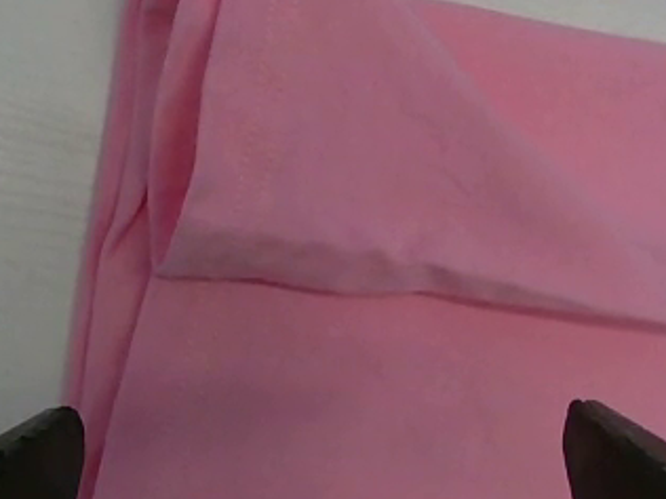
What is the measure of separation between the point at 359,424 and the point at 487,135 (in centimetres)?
9.0

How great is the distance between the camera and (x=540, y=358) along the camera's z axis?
257 millimetres

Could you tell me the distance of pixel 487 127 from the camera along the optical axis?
0.23m

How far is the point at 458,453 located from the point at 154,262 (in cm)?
10.9

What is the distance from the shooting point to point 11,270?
21.2 centimetres

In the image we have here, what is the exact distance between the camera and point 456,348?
24.8cm

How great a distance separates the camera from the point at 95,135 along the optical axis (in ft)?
0.72

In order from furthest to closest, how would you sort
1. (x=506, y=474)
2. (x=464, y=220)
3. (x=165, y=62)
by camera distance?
(x=506, y=474) > (x=464, y=220) > (x=165, y=62)

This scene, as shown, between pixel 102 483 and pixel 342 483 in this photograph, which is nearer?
pixel 102 483

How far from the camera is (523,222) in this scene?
234 mm

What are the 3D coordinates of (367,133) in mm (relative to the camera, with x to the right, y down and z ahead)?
(9, -30, 213)

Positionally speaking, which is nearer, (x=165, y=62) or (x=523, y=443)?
(x=165, y=62)

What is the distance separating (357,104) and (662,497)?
0.14 metres

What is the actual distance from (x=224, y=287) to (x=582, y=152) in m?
0.12

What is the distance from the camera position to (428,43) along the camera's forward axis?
22.3 centimetres

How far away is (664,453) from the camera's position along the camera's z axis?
11.1cm

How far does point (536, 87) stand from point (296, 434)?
0.13 meters

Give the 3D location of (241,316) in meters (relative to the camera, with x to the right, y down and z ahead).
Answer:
(-0.025, 0.019, 0.227)

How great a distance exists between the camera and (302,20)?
0.20 meters

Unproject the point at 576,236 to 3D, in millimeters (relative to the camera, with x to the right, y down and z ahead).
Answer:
(73, -4, 243)

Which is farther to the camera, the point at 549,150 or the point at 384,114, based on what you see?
the point at 549,150

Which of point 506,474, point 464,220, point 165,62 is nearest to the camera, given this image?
point 165,62

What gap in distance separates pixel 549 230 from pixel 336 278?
6.5 centimetres
